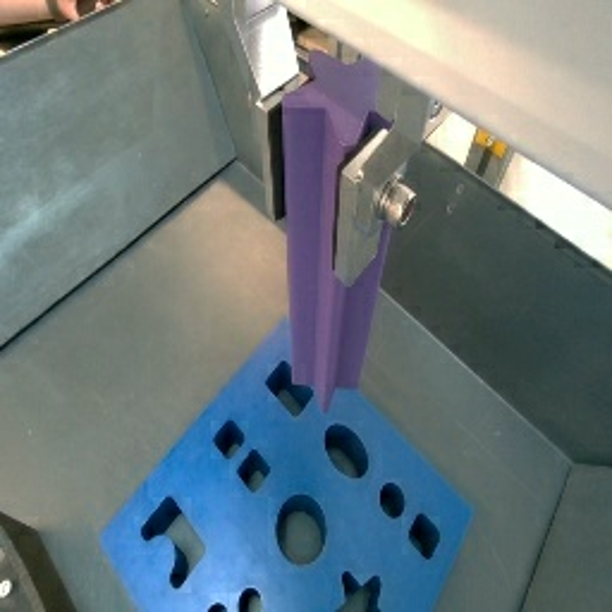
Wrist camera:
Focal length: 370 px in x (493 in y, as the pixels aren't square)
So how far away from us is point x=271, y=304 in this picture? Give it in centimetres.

I'd say 47.6 centimetres.

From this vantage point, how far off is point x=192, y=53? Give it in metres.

Somewhere near 0.521 metres.

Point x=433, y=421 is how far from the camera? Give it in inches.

The camera is 16.3 inches from point x=433, y=421.

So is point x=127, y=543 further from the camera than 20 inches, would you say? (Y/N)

N.

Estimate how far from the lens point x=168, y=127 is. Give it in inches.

I'd estimate 20.5 inches.

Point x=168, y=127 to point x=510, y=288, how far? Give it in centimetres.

roughly 45.4 centimetres

